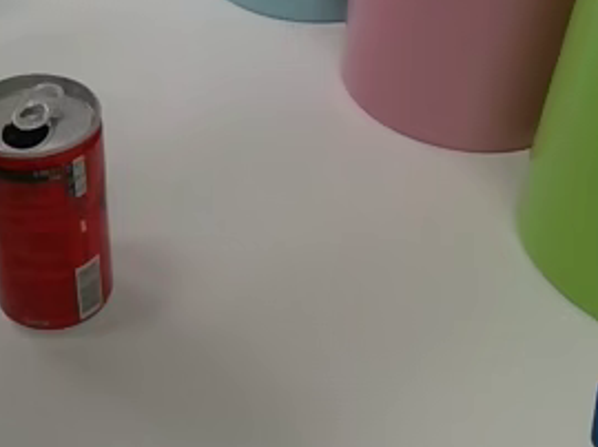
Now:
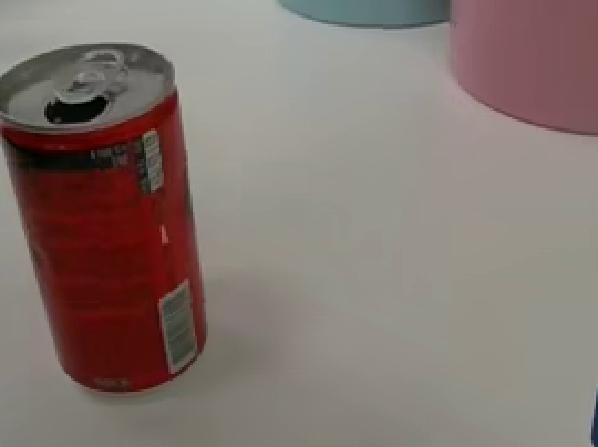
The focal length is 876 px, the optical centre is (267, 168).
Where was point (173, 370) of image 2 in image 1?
[83, 316]
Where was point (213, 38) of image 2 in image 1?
[146, 13]
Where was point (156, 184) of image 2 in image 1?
[80, 192]
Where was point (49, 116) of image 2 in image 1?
[5, 137]
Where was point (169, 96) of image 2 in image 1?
[95, 130]
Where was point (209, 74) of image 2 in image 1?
[138, 50]
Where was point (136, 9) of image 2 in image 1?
out of view
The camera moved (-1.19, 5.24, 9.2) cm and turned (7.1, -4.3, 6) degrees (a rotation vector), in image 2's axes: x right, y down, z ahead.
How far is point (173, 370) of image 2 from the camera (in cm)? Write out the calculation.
Match in image 1: (83, 316)
Lens distortion: small
With the camera's turn undone = (83, 316) rotated by (-7.1, 4.3, -6) degrees = (169, 443)
Parallax in y = 443 - 370 = 73 px
Pixels from centre = 443 - 168 = 275 px
Depth = (focal length * move down - pixels from centre * move ahead) / parallax = (876 * 5.24 - 275 * 9.2) / 73 = (4590.24 - 2530) / 73 = 2060.24 / 73 = 28.2 cm
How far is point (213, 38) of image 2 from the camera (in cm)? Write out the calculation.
Match in image 1: (146, 13)
Lens distortion: small
With the camera's turn undone = (146, 13) rotated by (-7.1, 4.3, -6) degrees = (204, 133)
Parallax in y = 133 - 38 = 95 px
Pixels from centre = 133 - 168 = -35 px
Depth = (focal length * move down - pixels from centre * move ahead) / parallax = (876 * 5.24 - (-35) * 9.2) / 95 = (4590.24 - (-322)) / 95 = 4912.24 / 95 = 51.7 cm
